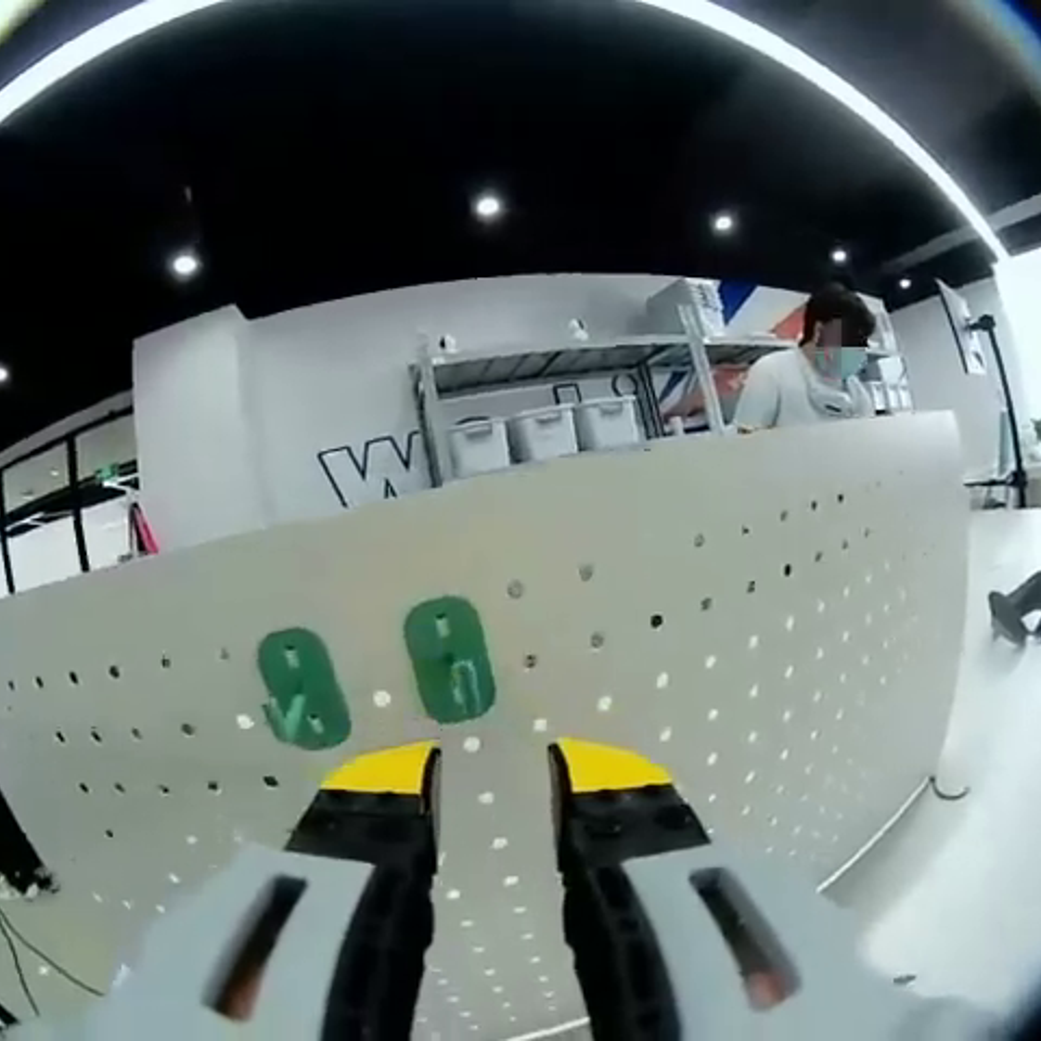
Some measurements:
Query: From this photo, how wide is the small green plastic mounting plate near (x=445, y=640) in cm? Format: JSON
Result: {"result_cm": 2.5}
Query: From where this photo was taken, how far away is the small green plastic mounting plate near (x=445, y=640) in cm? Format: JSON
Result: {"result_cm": 14.8}
